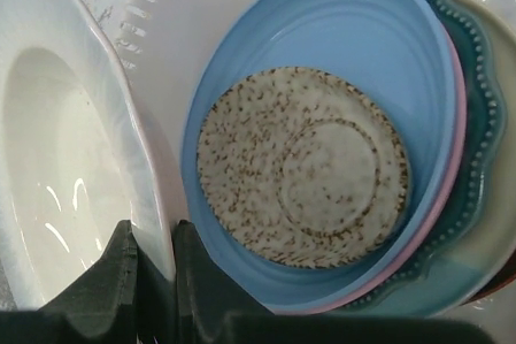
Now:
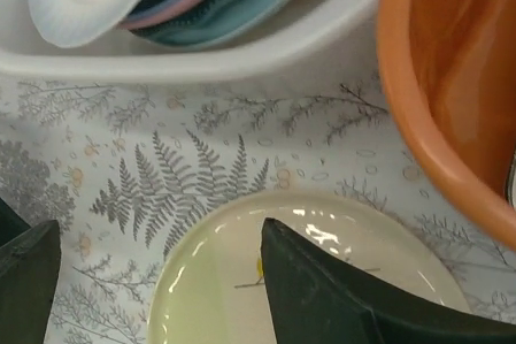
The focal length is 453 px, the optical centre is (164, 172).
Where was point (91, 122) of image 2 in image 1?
hidden
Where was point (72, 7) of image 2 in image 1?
hidden
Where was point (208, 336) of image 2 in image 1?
out of view
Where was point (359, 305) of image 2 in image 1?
on the gripper
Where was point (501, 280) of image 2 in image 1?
out of view
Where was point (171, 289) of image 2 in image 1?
out of view
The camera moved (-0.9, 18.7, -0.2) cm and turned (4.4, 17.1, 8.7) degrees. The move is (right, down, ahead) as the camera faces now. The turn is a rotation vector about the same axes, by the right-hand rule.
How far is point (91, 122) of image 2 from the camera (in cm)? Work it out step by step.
Same point in image 1: hidden, so can't triangulate
Depth by eye ≈ 39.8 cm
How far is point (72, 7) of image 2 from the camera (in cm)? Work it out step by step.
Same point in image 1: hidden, so can't triangulate
Depth by eye ≈ 28.7 cm
